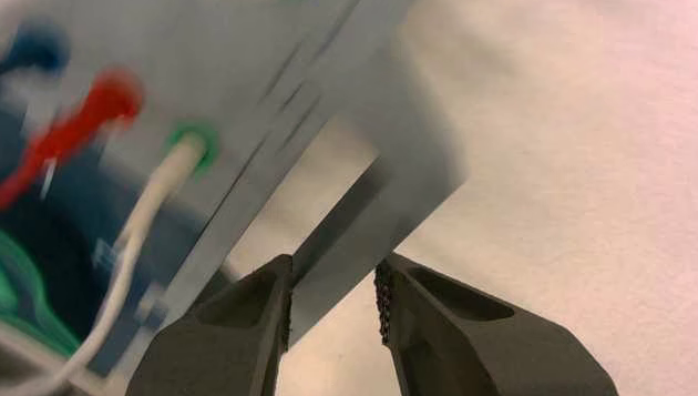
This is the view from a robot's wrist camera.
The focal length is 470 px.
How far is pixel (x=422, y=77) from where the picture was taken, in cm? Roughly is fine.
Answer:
20
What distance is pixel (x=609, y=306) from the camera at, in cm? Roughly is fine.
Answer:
25
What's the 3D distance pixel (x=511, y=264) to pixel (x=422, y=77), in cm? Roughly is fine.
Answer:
11
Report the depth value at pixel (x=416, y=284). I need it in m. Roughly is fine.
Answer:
0.11
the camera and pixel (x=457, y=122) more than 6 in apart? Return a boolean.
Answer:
True
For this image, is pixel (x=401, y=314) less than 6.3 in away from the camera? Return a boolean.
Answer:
True
